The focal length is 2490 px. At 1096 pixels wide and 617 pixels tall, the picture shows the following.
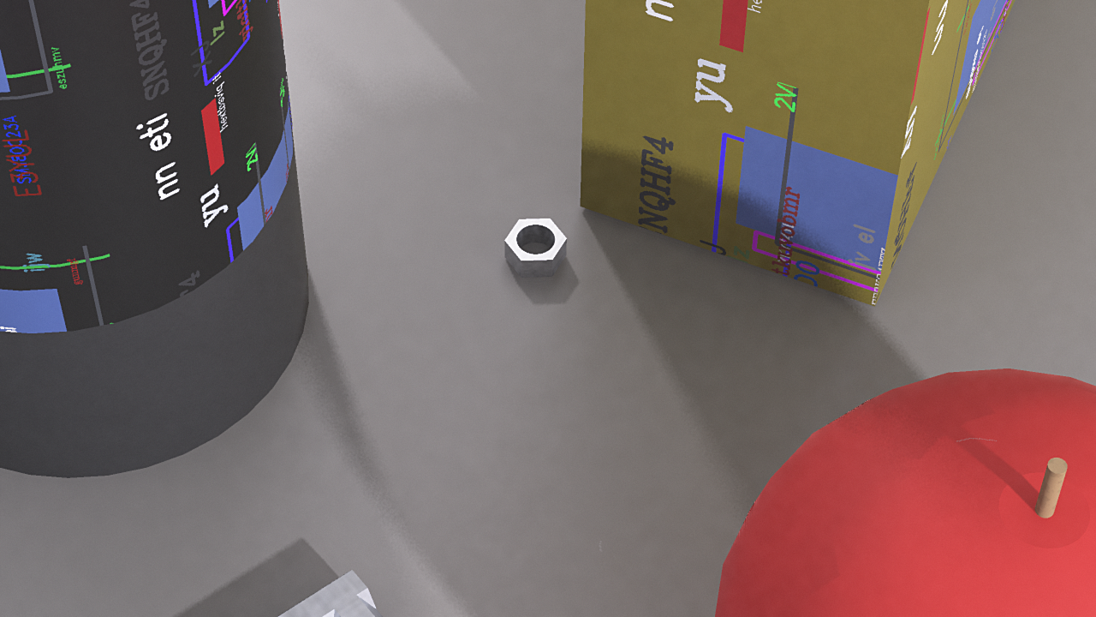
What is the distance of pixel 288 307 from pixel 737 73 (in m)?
0.09

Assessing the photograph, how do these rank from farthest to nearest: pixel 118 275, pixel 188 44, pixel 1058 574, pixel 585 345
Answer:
pixel 585 345 > pixel 118 275 > pixel 188 44 > pixel 1058 574

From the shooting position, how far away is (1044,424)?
336 millimetres

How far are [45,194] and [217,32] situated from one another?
34 mm

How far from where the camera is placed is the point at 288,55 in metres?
0.48

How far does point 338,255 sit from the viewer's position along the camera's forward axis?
450 mm

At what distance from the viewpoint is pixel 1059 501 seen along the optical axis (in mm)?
326

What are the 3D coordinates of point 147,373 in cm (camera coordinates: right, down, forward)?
(-6.5, 1.0, 40.2)

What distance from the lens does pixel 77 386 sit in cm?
40.0

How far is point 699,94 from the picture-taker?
1.379 feet

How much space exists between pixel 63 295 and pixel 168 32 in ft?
0.17

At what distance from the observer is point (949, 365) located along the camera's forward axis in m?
0.44

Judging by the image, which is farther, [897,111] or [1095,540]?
[897,111]

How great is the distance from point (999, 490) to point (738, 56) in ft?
0.36

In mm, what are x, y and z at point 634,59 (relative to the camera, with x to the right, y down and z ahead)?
(15, -42, 421)

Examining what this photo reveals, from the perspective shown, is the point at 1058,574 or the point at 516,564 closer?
the point at 1058,574

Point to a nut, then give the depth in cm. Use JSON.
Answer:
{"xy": [539, 235], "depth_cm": 45.0}

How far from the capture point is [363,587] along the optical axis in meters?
0.40
